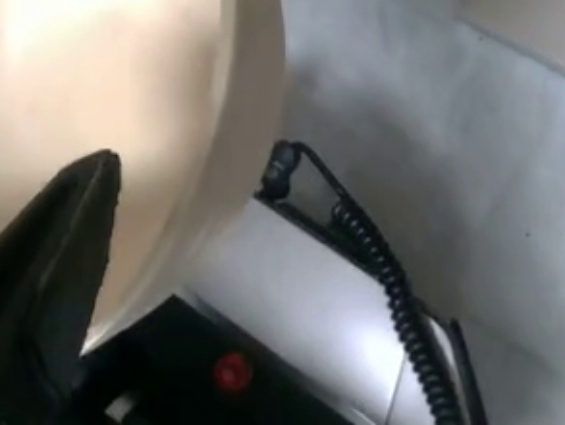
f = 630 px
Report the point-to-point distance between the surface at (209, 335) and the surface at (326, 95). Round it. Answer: 13 inches.
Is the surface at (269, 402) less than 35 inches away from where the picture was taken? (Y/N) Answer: Y.
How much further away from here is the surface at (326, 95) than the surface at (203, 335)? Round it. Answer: 9 inches.
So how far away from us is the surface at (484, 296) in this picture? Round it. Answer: 26 inches.
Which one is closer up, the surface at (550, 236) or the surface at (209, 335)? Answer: The surface at (209, 335).
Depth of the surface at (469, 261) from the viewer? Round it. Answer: 27 inches.
